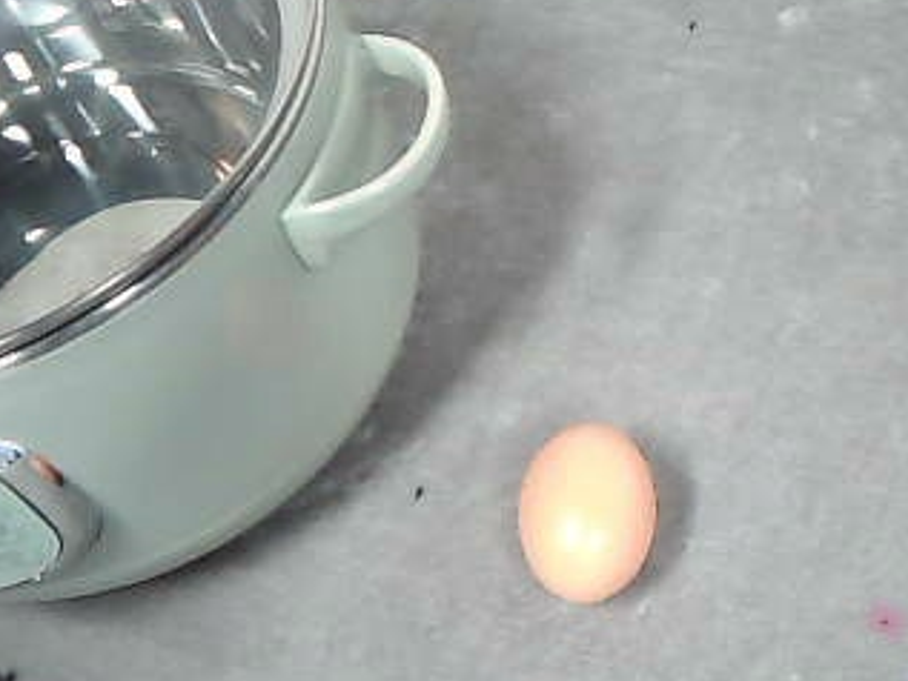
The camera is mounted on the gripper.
Relative to the camera, the pot sits at a depth of 0.49 metres.
Width-wise, the egg comes in at 0.04 metres.
The estimated distance from the egg near (585, 490) to the pot near (7, 267) is 0.25 metres.
By my estimate, the egg is 0.39 metres from the camera.
